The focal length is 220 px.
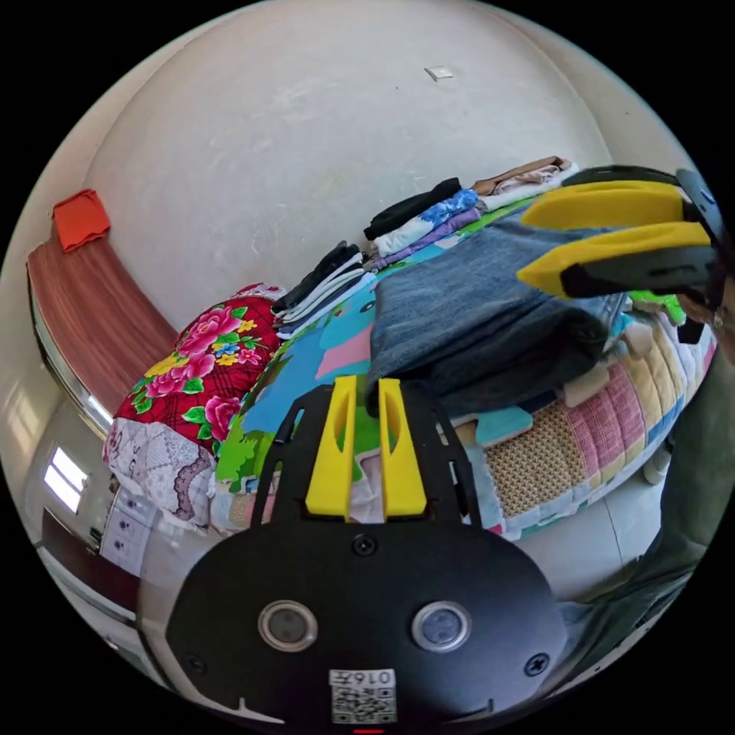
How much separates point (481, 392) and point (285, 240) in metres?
1.302

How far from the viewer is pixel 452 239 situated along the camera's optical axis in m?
0.611

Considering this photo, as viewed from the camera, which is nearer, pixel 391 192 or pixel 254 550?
pixel 254 550

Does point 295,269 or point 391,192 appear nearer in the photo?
point 391,192

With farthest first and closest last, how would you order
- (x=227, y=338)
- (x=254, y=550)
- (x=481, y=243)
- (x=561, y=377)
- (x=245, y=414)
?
(x=227, y=338) > (x=245, y=414) > (x=481, y=243) > (x=561, y=377) > (x=254, y=550)

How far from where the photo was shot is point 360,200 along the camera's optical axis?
0.923 m

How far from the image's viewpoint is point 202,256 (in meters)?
1.048

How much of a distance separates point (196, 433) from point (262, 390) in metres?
0.225

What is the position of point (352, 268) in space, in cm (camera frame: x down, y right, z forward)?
(-37.9, -6.3, 72.3)

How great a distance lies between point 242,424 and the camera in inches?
19.78

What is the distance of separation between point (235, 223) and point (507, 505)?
5.234 feet

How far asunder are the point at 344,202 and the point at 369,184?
0.165 metres

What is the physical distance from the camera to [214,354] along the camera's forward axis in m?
0.689

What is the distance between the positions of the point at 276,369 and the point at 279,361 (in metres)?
0.049

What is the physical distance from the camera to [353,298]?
741mm

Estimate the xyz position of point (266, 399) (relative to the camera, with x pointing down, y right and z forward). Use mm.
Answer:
(67, -268, 521)

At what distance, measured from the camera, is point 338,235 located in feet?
3.411

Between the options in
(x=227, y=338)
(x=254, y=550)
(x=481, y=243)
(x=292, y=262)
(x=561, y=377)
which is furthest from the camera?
(x=292, y=262)

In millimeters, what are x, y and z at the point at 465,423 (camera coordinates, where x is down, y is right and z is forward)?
(50, 98, 204)

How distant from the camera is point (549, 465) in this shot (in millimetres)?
147

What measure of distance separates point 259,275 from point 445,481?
146.0 cm

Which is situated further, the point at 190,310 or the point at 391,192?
the point at 190,310

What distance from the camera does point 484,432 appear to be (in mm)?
180
